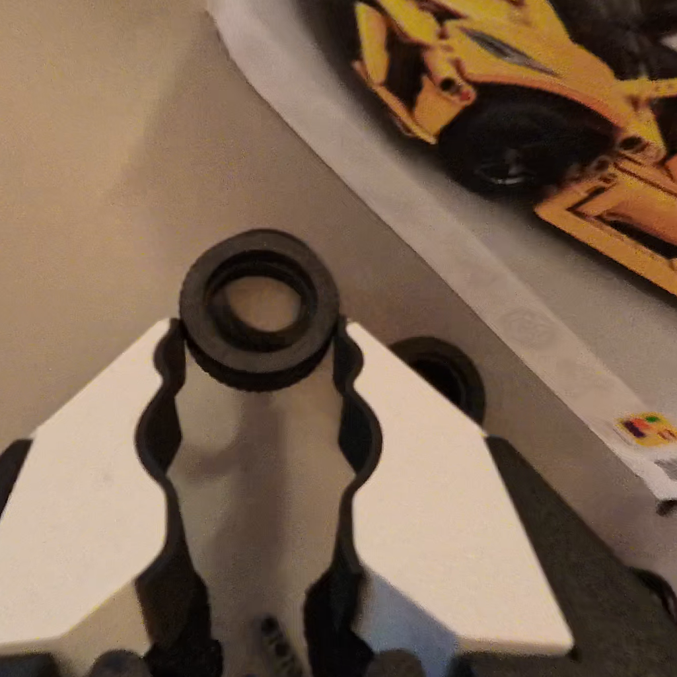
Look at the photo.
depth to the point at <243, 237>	143 mm
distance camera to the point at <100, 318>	171 mm
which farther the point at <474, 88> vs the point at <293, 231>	the point at <293, 231>
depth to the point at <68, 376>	164 mm
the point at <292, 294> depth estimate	156 mm
